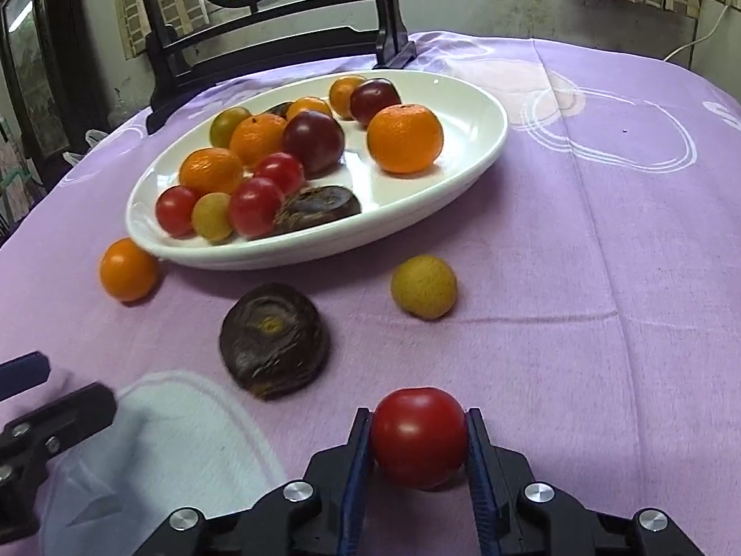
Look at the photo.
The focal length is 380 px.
Q1. If this image were rotated a full 360 degrees, on which side of the small yellow fruit at pixel (422,285) would the dark brown fruit at pixel (273,335) be, right or left?
A: left B: right
A1. A

Q2. Which side of the dark brown fruit at pixel (273,335) is the inner side, facing the small yellow fruit at pixel (422,285), in the image, right or left?
A: left B: right
A2. B

